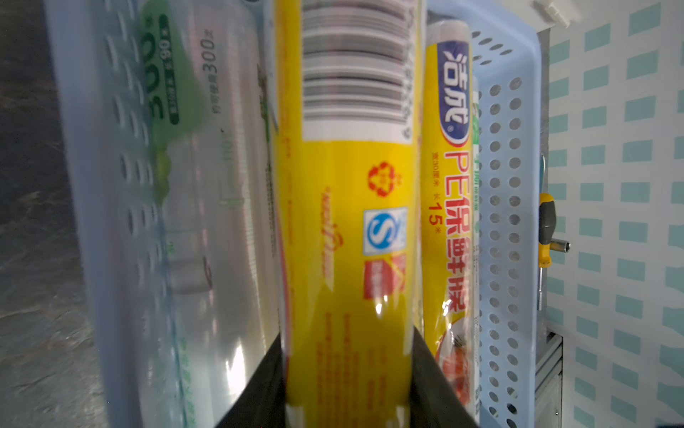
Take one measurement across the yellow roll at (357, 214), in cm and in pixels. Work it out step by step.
Real span: about 3.7 cm
Endpoints: (276, 214), (419, 214)
Span in the image = 419 - 276 = 143 px
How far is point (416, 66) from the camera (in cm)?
6.0
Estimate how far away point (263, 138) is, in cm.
11.2
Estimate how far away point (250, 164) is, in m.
0.108
